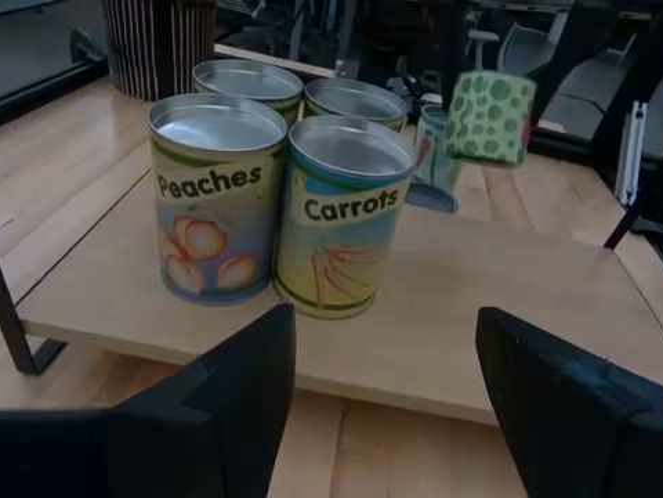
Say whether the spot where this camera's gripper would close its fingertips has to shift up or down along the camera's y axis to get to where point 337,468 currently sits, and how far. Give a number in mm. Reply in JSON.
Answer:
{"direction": "down", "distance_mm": 94}

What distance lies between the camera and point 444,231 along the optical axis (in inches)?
14.44

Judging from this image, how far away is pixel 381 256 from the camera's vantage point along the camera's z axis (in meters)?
0.260

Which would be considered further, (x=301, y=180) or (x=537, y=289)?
(x=537, y=289)

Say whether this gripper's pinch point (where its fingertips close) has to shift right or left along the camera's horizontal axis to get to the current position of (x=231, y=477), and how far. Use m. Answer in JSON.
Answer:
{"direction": "left", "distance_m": 0.030}

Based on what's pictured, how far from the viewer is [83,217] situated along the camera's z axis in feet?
1.203

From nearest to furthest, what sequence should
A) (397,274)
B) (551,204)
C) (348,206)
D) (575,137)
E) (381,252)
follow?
(348,206) < (381,252) < (397,274) < (551,204) < (575,137)

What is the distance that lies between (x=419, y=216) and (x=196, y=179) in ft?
0.709

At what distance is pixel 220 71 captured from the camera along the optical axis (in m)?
0.289

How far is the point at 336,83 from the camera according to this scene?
0.307 meters

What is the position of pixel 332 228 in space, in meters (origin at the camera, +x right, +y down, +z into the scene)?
(0.001, -0.010, 0.232)

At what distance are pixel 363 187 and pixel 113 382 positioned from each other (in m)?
0.177

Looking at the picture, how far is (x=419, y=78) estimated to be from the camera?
66.1 cm

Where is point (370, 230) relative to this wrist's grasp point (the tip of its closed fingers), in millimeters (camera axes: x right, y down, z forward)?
(5, -30, 128)

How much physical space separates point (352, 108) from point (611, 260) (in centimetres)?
26.7

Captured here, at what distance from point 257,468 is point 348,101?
0.253 m

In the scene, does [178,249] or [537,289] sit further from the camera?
[537,289]

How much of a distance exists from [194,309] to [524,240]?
27.7cm

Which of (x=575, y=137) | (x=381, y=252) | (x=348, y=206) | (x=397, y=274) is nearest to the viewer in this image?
(x=348, y=206)

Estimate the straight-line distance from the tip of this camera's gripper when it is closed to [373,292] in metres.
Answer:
0.167

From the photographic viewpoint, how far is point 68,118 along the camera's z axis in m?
0.497

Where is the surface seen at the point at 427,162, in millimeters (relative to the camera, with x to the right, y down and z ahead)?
(100, -90, 461)

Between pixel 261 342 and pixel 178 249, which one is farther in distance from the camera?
pixel 178 249

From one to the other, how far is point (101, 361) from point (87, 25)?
1.818 feet

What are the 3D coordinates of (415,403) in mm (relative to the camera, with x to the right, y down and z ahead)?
(45, 82, 235)

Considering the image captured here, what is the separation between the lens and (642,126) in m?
0.605

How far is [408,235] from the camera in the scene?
1.154 ft
